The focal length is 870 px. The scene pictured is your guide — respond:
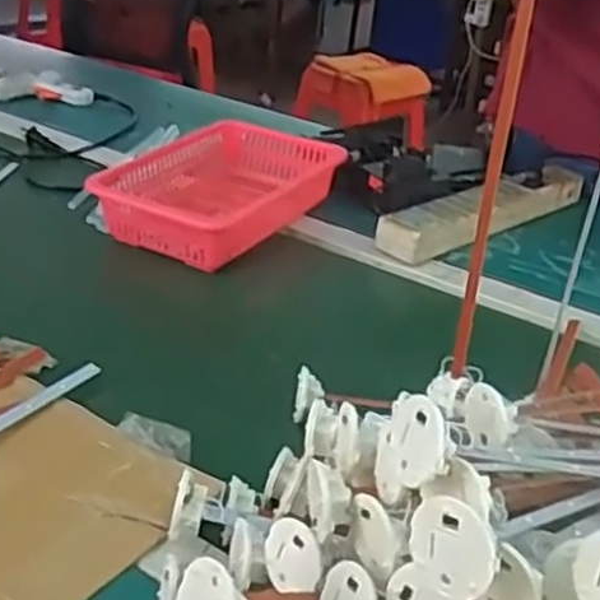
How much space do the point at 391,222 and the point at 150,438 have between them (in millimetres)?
384

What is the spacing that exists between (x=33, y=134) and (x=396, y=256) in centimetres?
52.0

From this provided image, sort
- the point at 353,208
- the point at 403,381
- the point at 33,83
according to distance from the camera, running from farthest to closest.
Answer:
1. the point at 33,83
2. the point at 353,208
3. the point at 403,381

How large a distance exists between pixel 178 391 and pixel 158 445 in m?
0.074

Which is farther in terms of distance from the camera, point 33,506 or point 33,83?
point 33,83

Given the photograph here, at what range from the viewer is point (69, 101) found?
128.1cm

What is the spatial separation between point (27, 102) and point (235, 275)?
0.595 meters

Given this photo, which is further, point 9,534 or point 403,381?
point 403,381

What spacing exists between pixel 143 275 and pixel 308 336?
19.6cm

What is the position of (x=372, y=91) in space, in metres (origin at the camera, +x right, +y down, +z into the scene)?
(0.235, -0.676, 2.817)

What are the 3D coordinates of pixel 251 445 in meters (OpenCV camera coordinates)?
(-0.032, 0.097, 0.587)

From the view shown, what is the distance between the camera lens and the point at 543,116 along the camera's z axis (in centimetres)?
124.5

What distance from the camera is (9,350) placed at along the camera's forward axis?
64.9cm

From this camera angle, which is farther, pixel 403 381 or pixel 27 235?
pixel 27 235

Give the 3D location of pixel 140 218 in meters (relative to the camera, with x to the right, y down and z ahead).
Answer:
(-0.157, -0.080, 0.856)

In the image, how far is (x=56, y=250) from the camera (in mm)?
865

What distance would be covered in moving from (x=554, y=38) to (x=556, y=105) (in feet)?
0.299

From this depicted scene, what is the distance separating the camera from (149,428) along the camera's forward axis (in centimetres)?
58.8

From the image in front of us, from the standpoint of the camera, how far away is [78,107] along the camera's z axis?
4.230ft

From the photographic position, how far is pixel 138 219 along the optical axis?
85.8cm

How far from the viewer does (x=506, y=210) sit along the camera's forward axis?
95.9 centimetres

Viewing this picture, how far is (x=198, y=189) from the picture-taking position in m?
1.016

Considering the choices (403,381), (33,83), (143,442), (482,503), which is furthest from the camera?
(33,83)
